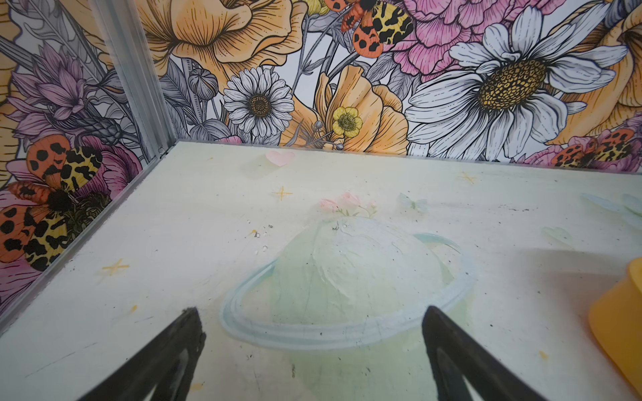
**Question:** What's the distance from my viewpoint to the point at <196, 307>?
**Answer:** 20.3 centimeters

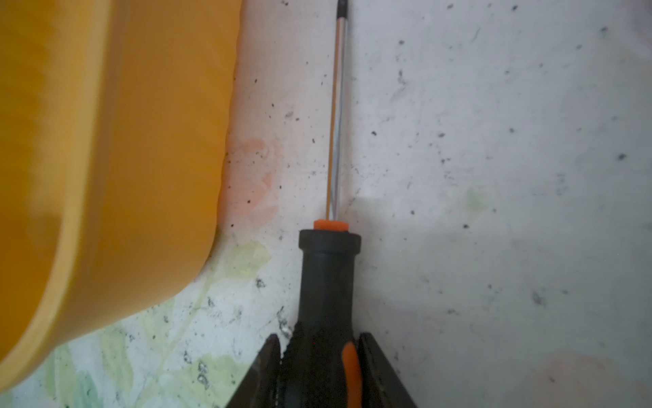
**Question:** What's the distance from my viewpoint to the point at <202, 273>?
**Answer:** 11.8 centimeters

